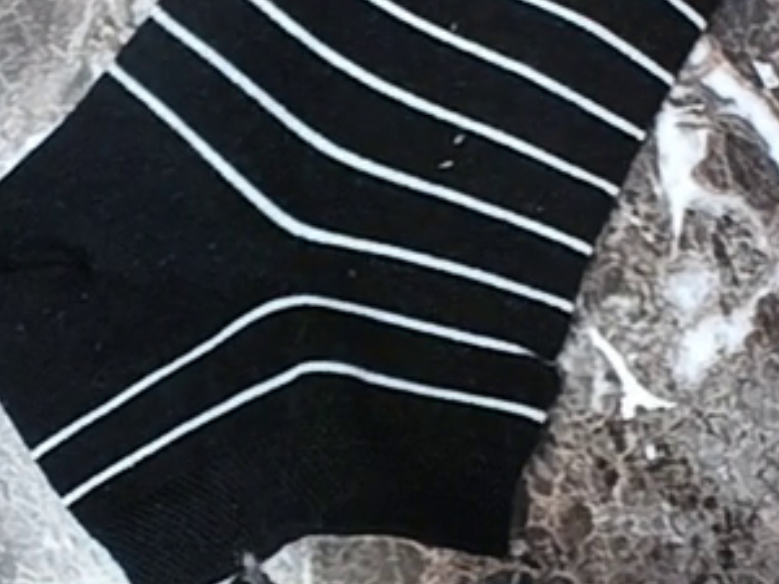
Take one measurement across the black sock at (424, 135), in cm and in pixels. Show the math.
True span ≈ 7.8 cm
Opposite edges: (146, 20), (611, 213)
Span in pixels = √((611 - 146)² + (213 - 20)²) = 503 px
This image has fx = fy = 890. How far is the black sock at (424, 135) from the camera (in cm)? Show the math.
Distance from the camera = focal length · true span / span in pixels = 890 · 7.8 / 503 = 13.8 cm
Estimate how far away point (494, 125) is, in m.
0.13
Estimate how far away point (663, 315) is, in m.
0.14
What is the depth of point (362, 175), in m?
0.13
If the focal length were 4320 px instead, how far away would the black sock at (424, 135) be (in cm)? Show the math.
Distance from the camera = focal length · true span / span in pixels = 4320 · 7.8 / 503 = 67.0 cm
